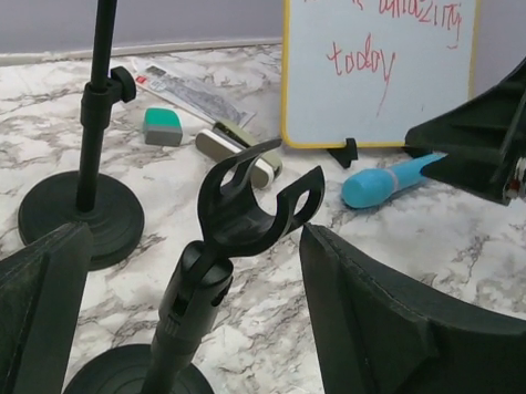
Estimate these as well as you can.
- Approach-axis distance from fingertips to the green eraser at 162,124, please.
(A) 48.6 centimetres
(B) 30.3 centimetres
- B
- Relative to the hand, does the green eraser at 162,124 fall on the left or right?
(A) right
(B) left
- B
- Distance of the blue microphone from the gripper fingertips?
(A) 40.1 centimetres
(B) 85.1 centimetres
(C) 8.9 centimetres
(D) 18.9 centimetres
- A
